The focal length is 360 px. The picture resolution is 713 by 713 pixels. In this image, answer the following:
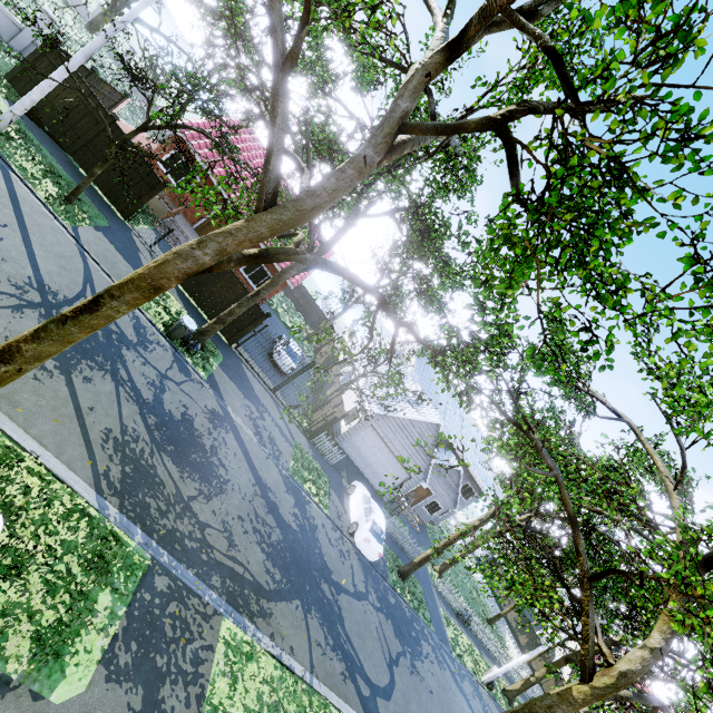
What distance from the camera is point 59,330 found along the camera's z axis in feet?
16.6

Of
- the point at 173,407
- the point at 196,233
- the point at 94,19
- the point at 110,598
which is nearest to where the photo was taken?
the point at 110,598

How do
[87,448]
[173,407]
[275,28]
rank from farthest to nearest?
1. [173,407]
2. [87,448]
3. [275,28]

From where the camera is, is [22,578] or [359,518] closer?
[22,578]

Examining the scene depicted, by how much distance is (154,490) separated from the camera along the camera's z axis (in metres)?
8.76

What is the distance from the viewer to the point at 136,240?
1573 cm

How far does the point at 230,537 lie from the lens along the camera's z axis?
10102 mm

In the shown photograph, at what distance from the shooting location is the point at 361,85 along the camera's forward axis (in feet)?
44.6

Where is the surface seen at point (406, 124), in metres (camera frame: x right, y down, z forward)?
(0.75, -3.52, 5.40)

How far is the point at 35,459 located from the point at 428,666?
18.3 metres

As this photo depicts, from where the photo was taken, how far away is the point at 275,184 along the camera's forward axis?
5.30m

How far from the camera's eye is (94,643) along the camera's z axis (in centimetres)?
580

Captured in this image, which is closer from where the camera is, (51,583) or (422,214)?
(51,583)

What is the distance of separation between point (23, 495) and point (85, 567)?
1.66 metres

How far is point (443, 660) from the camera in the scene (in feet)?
61.1

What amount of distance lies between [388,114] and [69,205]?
13026 mm

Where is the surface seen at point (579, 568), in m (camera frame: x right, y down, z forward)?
(5.44, 5.17, 8.68)

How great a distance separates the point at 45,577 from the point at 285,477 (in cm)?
980

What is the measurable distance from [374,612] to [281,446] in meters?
8.02

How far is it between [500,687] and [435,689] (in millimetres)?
13141

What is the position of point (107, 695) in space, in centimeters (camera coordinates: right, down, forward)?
(-387, 527, 554)

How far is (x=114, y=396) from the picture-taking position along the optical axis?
9422 millimetres
